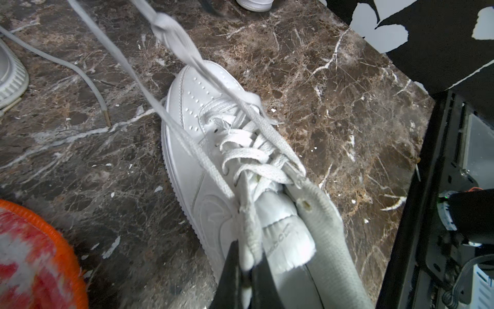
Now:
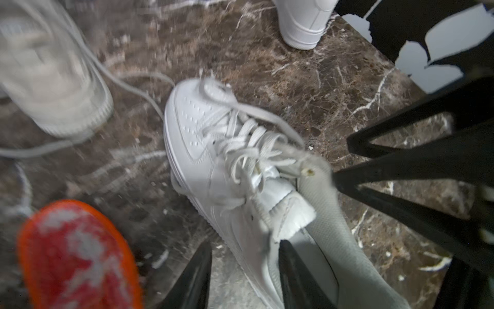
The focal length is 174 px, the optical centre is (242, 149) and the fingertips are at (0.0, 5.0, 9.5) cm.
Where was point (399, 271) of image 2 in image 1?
[364, 215]
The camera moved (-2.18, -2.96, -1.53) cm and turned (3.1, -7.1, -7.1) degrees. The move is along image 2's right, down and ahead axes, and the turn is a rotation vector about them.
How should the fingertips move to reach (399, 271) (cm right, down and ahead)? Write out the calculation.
Match in image 1: (364, 215)
Lens distortion: small, but non-square pixels can throw off triangulation
Estimated depth ≈ 21.9 cm
Right of the camera ≈ 19.9 cm
Down from the camera ≈ 14.4 cm
Offset = (right, down, depth) - fingertips = (19.9, 14.4, 21.9) - (0.0, 5.0, 9.5) = (19.9, 9.4, 12.4) cm
Is that point where the fingertips would close? no
